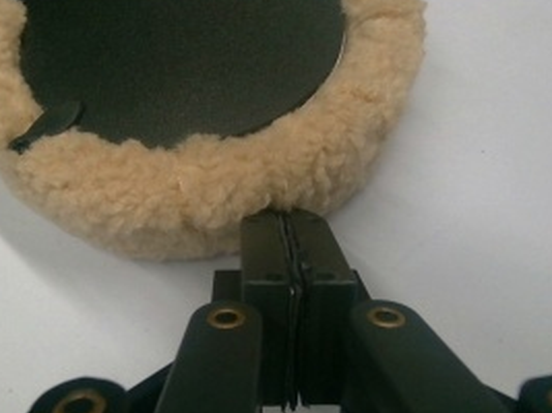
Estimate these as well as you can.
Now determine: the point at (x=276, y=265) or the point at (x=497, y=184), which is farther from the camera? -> The point at (x=497, y=184).
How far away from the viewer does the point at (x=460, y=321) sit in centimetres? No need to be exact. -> 11 cm.
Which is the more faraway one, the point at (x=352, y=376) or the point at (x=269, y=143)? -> The point at (x=269, y=143).
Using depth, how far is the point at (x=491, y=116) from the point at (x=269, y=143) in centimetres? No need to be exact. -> 9 cm.
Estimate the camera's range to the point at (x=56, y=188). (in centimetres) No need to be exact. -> 8 cm.
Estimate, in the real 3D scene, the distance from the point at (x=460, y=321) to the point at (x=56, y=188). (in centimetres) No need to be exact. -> 10 cm.
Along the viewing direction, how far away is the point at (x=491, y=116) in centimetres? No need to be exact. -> 15 cm.
